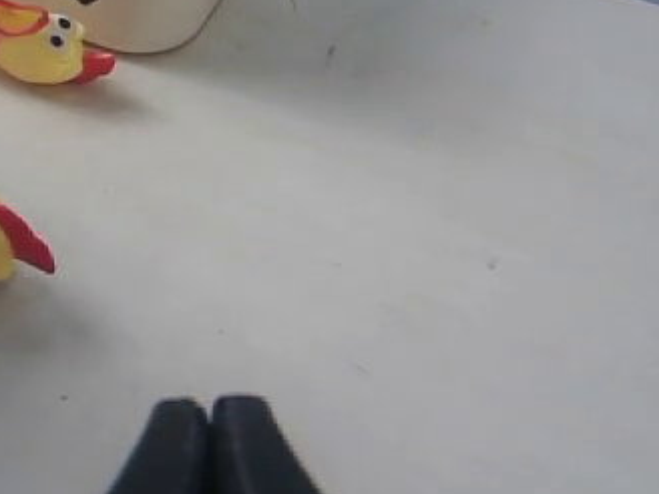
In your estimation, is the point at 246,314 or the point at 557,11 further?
the point at 557,11

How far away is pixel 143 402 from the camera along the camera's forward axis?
0.42 meters

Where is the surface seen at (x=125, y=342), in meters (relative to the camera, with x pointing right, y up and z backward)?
(-0.090, -0.043, -0.434)

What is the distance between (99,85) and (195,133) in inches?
2.55

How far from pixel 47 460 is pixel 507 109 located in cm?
35.6

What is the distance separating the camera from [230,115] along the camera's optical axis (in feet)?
1.82

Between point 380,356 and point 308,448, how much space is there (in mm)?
63

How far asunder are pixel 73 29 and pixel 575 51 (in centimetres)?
34.0

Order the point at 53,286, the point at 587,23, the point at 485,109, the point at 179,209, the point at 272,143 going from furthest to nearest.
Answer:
the point at 587,23, the point at 485,109, the point at 272,143, the point at 179,209, the point at 53,286

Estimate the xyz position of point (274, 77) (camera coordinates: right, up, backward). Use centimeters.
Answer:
(-3.3, 10.2, -58.9)

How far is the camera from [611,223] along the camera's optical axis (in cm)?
56.1

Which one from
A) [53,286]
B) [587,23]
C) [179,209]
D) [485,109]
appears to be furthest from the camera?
[587,23]

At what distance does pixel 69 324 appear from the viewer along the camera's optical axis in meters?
0.43

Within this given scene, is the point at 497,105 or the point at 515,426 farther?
the point at 497,105

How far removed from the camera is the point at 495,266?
0.52 metres

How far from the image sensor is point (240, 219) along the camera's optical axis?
50.1 centimetres

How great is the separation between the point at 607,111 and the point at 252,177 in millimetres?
241

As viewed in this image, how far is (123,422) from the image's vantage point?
16.04 inches

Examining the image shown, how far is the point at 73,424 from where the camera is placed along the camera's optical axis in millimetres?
401

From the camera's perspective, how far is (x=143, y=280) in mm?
460

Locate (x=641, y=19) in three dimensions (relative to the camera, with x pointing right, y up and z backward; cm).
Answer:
(21.5, 15.9, -71.9)

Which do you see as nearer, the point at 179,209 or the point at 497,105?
the point at 179,209

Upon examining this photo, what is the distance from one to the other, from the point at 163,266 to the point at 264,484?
0.38 meters
